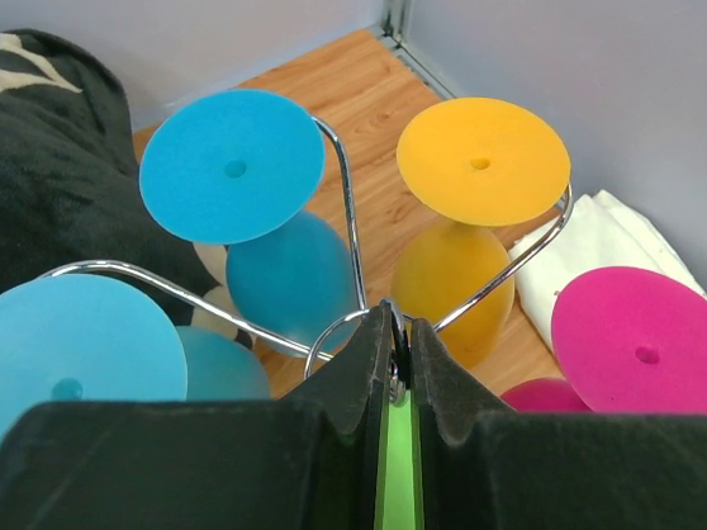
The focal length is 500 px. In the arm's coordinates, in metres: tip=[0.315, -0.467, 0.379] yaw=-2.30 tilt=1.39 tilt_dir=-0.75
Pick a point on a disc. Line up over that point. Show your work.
Disc: pixel (479, 159)
Going straight down, the gripper lands at: (394, 350)
Gap right in the image: about 0.034 m
Gap up in the image: about 0.089 m
Image right, in the arm's axes = (cos(yaw), sin(yaw)) = (cos(-2.30), sin(-2.30)) = (-0.666, -0.746)
Image up, in the arm's axes = (-sin(yaw), cos(yaw)) = (0.746, -0.666)
Move = gap right * image right + gap up * image up = 0.034 * (-0.666, -0.746) + 0.089 * (0.746, -0.666) = (0.044, -0.085) m
Target = tip + move = (0.315, -0.467) + (0.044, -0.085) = (0.359, -0.552) m
Length of the move = sqrt(0.044^2 + (-0.085)^2) = 0.096 m
Lined up already (within 0.02 m)? 0.096 >= 0.02, so no
